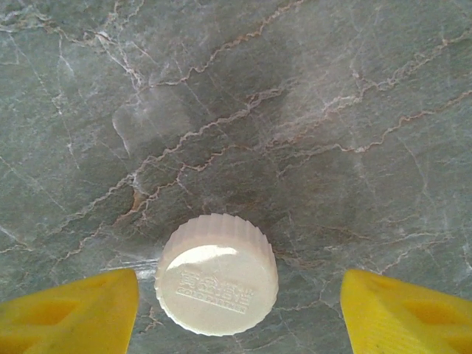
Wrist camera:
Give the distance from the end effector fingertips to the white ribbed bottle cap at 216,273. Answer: Approx. 1 cm.
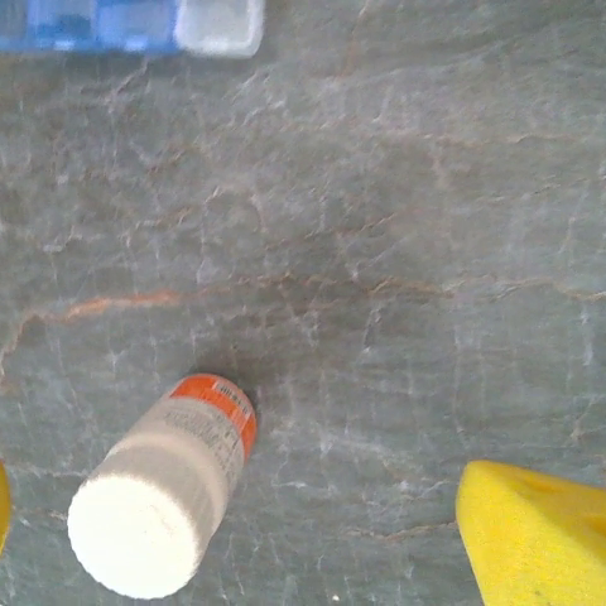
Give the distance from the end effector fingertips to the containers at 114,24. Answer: Approx. 16 cm.
